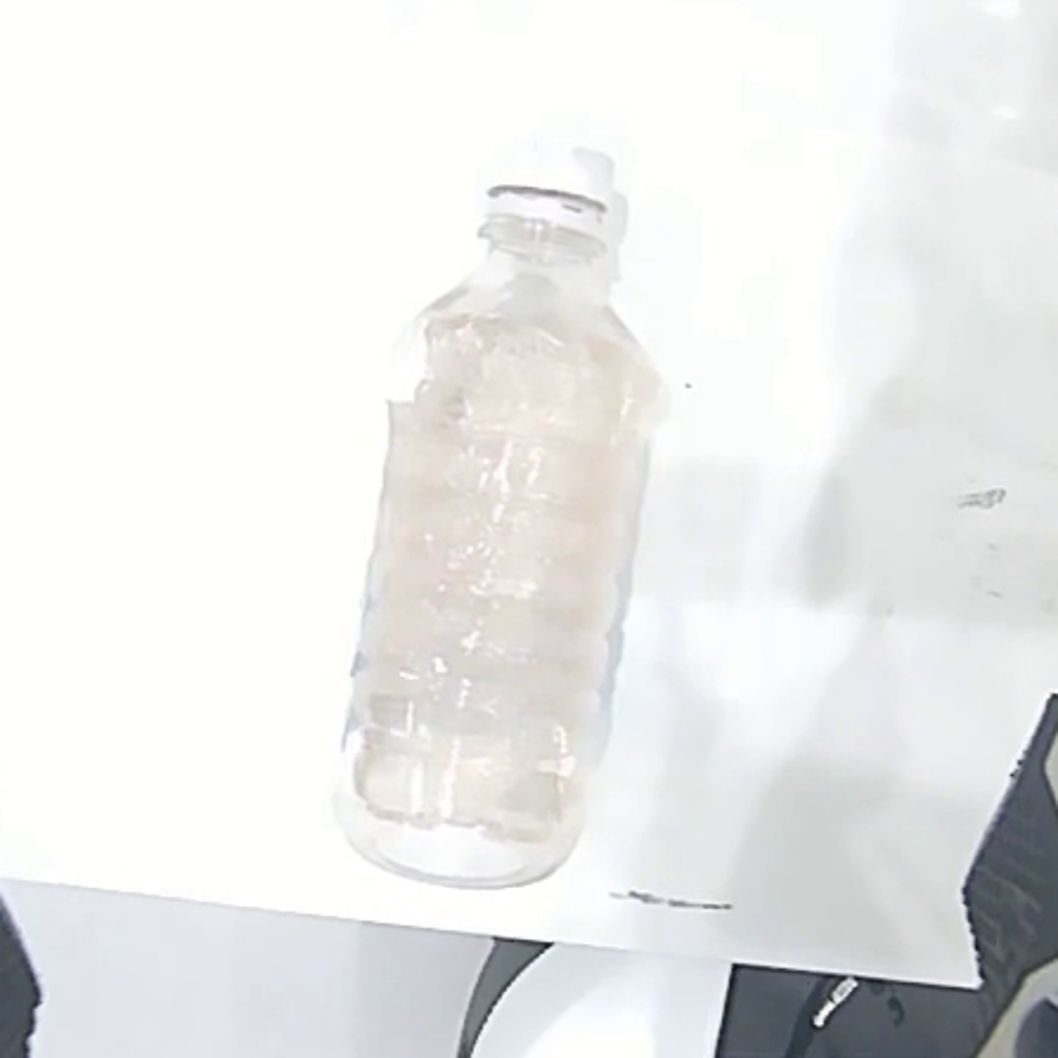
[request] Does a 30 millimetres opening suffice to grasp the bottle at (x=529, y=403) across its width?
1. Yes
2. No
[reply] 2
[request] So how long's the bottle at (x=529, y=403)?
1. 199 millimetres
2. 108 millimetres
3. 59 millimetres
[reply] 1
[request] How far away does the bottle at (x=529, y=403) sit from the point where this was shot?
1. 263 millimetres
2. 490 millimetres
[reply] 1
